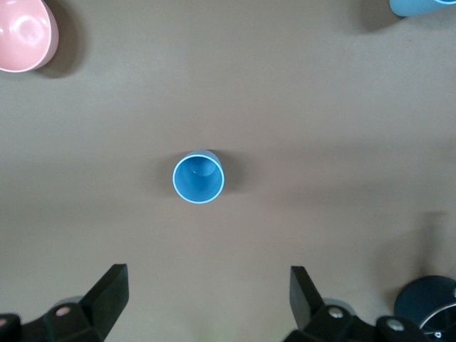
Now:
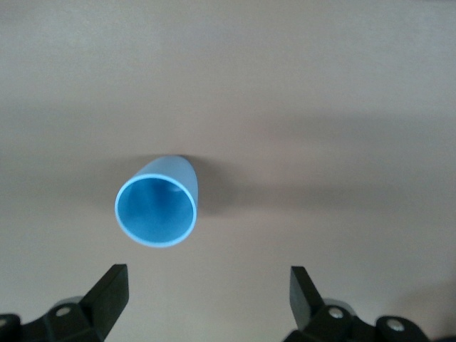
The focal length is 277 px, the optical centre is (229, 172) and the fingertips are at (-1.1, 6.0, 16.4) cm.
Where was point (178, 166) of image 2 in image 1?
[210, 153]
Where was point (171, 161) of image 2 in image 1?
[204, 151]
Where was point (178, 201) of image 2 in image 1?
[211, 175]
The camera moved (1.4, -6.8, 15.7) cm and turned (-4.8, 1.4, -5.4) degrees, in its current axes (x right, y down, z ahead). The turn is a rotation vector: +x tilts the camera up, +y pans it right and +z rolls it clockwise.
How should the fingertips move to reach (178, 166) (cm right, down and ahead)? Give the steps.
In image 1: (210, 153)
Lens distortion: small
Without the rotation = (210, 153) rotated by (4.8, -1.4, 5.4) degrees = (206, 127)
Parallax in y = 127 - 166 = -39 px
Pixels from centre = 127 - 172 = -45 px
Depth = (focal length * move down - pixels from centre * move ahead) / parallax = (277 * (-6.8) - (-45) * 15.7) / (-39) = (-1883.6 - (-706.5)) / (-39) = -1177.1 / (-39) = 30.2 cm
Right of the camera = (x - centre x) * depth / focal length = (178 - 229) * 30.2 / 277 = -5.6 cm
Down from the camera = (y - centre y) * depth / focal length = (166 - 172) * 30.2 / 277 = -0.7 cm
Offset = (right, down, depth) - fingertips = (-5.6, -0.7, 30.2) - (-1.1, 6.0, 16.4) = (-4.5, -6.7, 13.8) cm
Between the fingers? no
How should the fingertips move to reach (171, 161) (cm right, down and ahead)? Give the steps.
In image 1: (204, 151)
Lens distortion: small
Without the rotation = (204, 151) rotated by (4.8, -1.4, 5.4) degrees = (200, 125)
Parallax in y = 125 - 161 = -36 px
Pixels from centre = 125 - 172 = -47 px
Depth = (focal length * move down - pixels from centre * move ahead) / parallax = (277 * (-6.8) - (-47) * 15.7) / (-36) = (-1883.6 - (-737.9)) / (-36) = -1145.7 / (-36) = 31.8 cm
Right of the camera = (x - centre x) * depth / focal length = (171 - 229) * 31.8 / 277 = -6.7 cm
Down from the camera = (y - centre y) * depth / focal length = (161 - 172) * 31.8 / 277 = -1.3 cm
Offset = (right, down, depth) - fingertips = (-6.7, -1.3, 31.8) - (-1.1, 6.0, 16.4) = (-5.6, -7.3, 15.4) cm
Between the fingers? no
